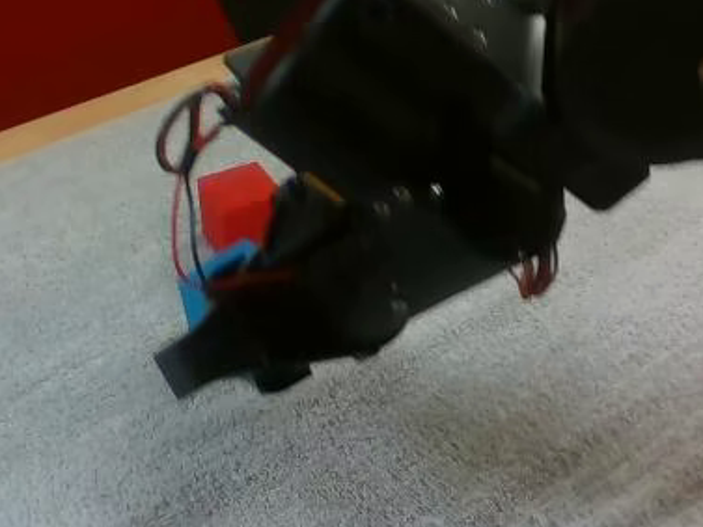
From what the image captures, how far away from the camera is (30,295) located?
2.081 ft

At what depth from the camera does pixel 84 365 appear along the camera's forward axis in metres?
0.59

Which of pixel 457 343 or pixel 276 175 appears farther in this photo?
pixel 276 175

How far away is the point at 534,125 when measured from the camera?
0.33m

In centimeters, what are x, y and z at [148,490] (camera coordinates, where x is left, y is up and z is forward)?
(9.4, -10.6, 52.3)

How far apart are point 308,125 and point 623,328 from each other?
332mm

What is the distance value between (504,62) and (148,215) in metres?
0.41

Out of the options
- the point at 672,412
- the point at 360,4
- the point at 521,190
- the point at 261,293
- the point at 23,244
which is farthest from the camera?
the point at 23,244

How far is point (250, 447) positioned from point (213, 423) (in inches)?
0.99

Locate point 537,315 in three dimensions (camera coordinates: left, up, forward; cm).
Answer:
(-10.3, -2.9, 62.7)

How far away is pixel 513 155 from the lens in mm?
343

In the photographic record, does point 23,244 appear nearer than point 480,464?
No

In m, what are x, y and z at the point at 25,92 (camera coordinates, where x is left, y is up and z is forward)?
(0.318, 0.167, 1.114)

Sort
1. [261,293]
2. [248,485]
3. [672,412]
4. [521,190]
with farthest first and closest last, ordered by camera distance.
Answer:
1. [672,412]
2. [248,485]
3. [261,293]
4. [521,190]

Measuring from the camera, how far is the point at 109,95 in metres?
0.81

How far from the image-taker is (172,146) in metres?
0.76

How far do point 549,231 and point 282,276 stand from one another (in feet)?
0.32

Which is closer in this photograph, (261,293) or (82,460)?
(261,293)

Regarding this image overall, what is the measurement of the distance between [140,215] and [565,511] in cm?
32.2

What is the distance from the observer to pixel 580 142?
13.18 inches

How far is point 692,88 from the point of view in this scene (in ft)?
1.01

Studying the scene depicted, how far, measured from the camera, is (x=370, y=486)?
527mm

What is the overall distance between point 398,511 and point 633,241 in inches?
10.08
